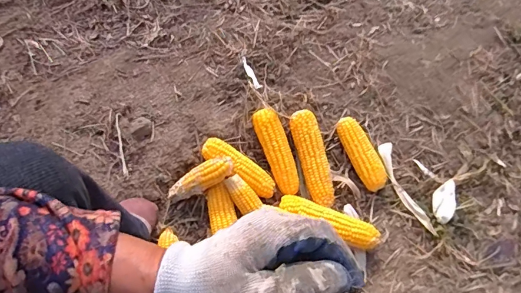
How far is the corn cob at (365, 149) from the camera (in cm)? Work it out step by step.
Edges: (343, 117), (381, 189)
Real size ≈ 16.5 cm
Size in the image = √((381 − 343)² + (189 − 117)²) = 81 px
Focal length ≈ 390 px
Distance = focal length × real size / size in the image = 390 × 16.5 / 81 = 79.4 cm
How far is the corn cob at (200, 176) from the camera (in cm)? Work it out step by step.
Edges: (167, 197), (232, 161)
Real size ≈ 14.0 cm
Size in the image = √((232 − 167)² + (197 − 161)²) = 74 px
Distance = focal length × real size / size in the image = 390 × 14.0 / 74 = 73.8 cm
